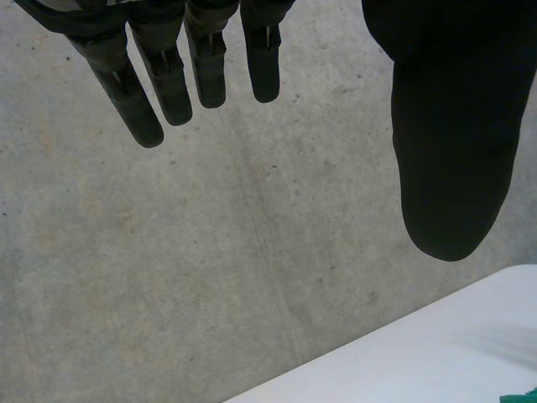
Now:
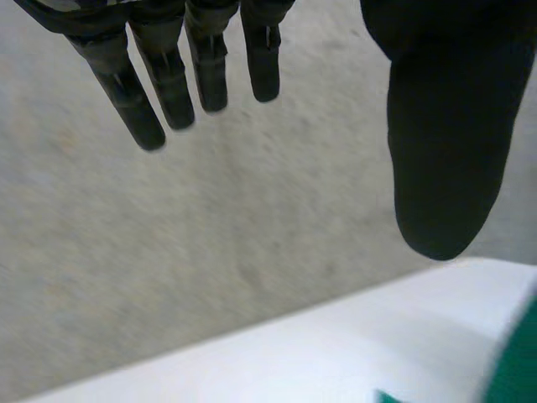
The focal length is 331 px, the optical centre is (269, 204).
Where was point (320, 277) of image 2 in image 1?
[366, 305]
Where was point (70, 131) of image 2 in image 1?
[130, 206]
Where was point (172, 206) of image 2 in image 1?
[221, 258]
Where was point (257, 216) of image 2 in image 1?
[297, 256]
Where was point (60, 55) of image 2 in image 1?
[116, 146]
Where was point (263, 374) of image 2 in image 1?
out of view
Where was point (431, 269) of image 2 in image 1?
[474, 282]
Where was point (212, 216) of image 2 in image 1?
[258, 262]
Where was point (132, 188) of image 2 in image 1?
[186, 247]
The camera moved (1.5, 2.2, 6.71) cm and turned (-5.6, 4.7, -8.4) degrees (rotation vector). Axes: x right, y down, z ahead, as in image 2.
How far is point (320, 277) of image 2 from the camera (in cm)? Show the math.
Same point in image 1: (366, 305)
Lens distortion: small
Corrected for the turn = (366, 305) rotated by (5.6, -4.7, 8.4) degrees = (322, 280)
Shift in y = 280 - 277 = 3 px, too small to triangulate
Estimated depth ≈ 72.9 cm
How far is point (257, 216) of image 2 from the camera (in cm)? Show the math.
Same point in image 1: (297, 256)
Lens distortion: small
Corrected for the turn = (297, 256) rotated by (5.6, -4.7, 8.4) degrees = (264, 225)
Shift in y = 225 - 216 = 9 px, too small to triangulate
Estimated depth ≈ 67.5 cm
